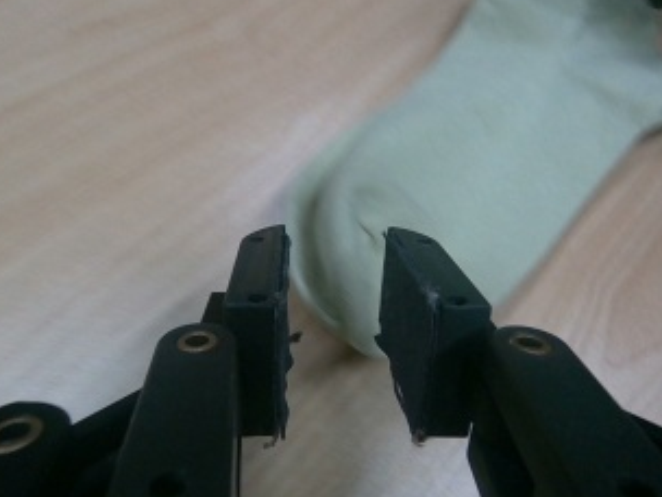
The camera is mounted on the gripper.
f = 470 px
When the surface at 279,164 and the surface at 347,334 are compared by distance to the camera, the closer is the surface at 347,334.
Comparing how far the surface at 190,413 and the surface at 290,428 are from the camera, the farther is the surface at 290,428.
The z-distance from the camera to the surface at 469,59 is 7.7 in.
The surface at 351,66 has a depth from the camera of 7.7 in.
